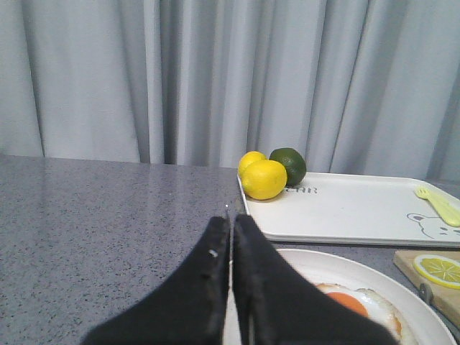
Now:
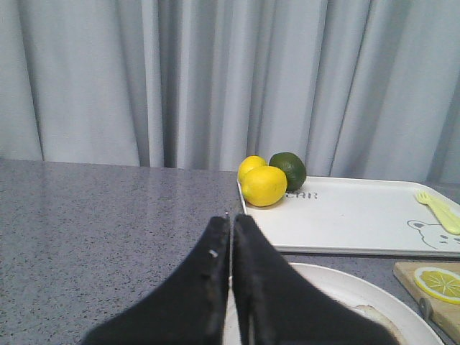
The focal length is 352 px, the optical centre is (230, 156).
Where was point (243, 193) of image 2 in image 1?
[243, 187]
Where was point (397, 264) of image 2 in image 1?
[397, 253]
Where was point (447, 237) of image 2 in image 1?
[447, 229]
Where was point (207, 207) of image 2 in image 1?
[207, 200]
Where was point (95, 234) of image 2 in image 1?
[95, 224]
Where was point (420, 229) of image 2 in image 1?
[419, 222]
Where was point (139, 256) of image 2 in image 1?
[140, 244]
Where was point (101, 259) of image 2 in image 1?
[102, 247]
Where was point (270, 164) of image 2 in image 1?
[270, 158]
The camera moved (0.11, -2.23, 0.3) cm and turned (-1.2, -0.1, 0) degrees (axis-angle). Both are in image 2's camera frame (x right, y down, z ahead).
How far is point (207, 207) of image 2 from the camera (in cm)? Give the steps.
Match in image 1: (207, 200)
Lens distortion: small
Corrected for the turn = (207, 200) rotated by (1.2, 0.1, 0) degrees = (208, 193)
Disparity in y = 193 - 207 = -14 px
Pixels from centre = 193 - 156 = 37 px
Depth = (focal length * move down - pixels from centre * move ahead) / disparity = (352 * (-2.23) - 37 * 0.3) / (-14) = (-784.96 - 11.1) / (-14) = -796.06 / (-14) = 56.9 cm
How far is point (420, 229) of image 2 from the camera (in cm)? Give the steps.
Match in image 1: (419, 222)
Lens distortion: small
Corrected for the turn = (419, 222) rotated by (1.2, 0.1, 0) degrees = (419, 214)
Disparity in y = 214 - 229 = -15 px
Pixels from centre = 214 - 156 = 58 px
Depth = (focal length * move down - pixels from centre * move ahead) / disparity = (352 * (-2.23) - 58 * 0.3) / (-15) = (-784.96 - 17.4) / (-15) = -802.36 / (-15) = 53.5 cm
